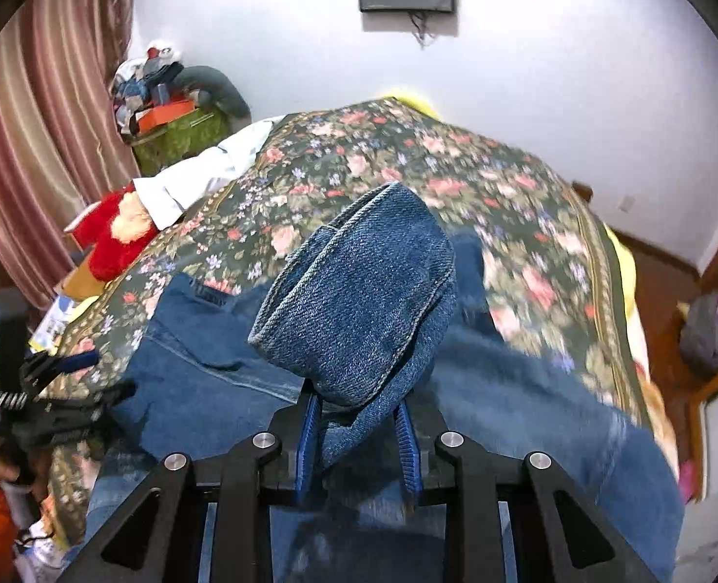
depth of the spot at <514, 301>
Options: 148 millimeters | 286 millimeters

286 millimeters

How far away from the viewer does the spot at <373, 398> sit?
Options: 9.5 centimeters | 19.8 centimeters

9.5 centimeters

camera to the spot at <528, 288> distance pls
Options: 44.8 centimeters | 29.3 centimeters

29.3 centimeters

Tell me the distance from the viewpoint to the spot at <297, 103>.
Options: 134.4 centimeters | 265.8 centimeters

134.4 centimeters

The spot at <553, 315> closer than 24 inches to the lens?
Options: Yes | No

Yes

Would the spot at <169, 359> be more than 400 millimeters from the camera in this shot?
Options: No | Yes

No

